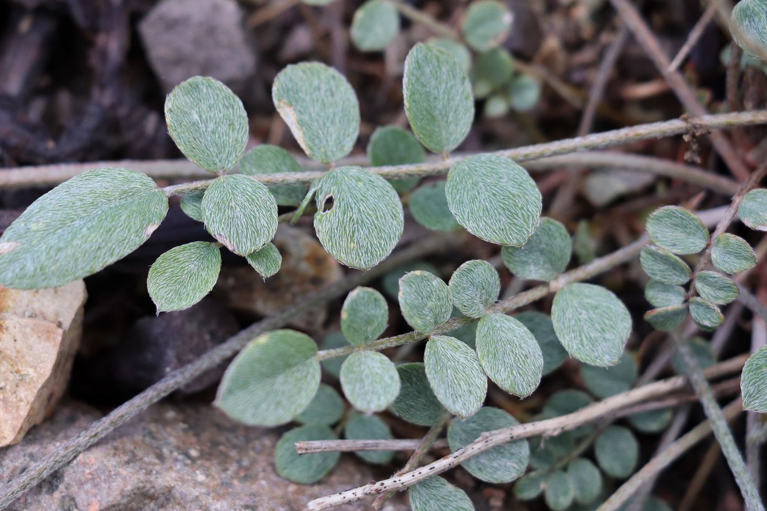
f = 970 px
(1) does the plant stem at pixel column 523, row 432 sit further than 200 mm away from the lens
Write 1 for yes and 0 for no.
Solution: 0
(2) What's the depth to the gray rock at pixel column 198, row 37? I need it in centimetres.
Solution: I'd estimate 14.1 cm.
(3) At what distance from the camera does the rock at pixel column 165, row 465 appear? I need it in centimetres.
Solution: Close to 10.5 cm.
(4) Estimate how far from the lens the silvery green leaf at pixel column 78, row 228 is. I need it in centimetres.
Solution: Depth: 9.0 cm.
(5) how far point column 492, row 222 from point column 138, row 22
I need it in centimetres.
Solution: Roughly 7.3 cm.
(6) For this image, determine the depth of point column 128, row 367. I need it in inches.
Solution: Its depth is about 4.6 in.
